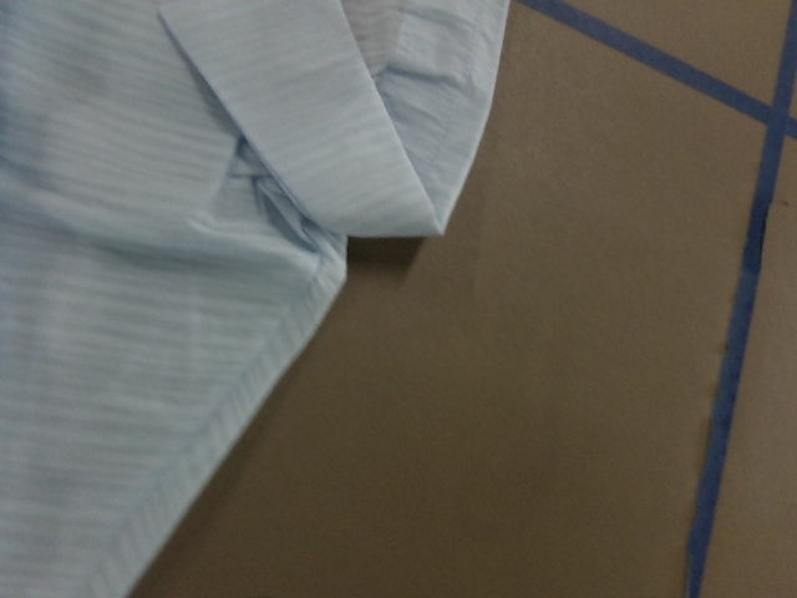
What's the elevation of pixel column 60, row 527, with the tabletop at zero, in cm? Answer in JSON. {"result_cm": 0.0}
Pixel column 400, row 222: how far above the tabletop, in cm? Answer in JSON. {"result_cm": 1.6}
